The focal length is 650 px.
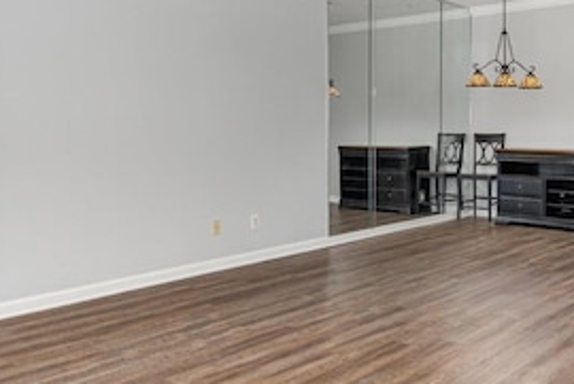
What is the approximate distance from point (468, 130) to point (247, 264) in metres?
3.87

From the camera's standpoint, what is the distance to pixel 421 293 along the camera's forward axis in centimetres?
446

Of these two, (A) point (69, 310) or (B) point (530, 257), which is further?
(B) point (530, 257)

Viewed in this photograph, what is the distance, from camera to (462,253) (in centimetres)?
574

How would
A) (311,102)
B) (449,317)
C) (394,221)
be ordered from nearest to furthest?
(449,317) → (311,102) → (394,221)

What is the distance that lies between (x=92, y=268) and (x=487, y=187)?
479cm

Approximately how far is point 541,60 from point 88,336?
5755mm

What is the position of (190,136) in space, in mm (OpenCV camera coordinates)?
(-708, -437, 5084)

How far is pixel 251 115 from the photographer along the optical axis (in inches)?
216

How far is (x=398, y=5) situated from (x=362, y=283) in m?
3.56

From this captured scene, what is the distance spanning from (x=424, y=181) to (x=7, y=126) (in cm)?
463

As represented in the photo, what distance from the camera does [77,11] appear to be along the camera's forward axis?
14.5 ft

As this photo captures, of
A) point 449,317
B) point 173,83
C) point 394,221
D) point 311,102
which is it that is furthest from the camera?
point 394,221

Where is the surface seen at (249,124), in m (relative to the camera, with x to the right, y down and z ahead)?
(-0.28, -0.58, 5.47)

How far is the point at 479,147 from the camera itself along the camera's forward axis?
7914 millimetres

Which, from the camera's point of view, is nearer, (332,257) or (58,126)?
(58,126)

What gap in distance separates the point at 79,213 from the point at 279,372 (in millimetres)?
2015

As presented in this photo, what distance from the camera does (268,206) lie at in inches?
224

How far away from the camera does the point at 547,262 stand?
5270 mm

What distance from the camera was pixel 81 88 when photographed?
447cm

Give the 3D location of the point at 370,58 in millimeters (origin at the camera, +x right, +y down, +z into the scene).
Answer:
(898, -1417, 6687)

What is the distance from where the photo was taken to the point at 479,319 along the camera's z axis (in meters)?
3.83
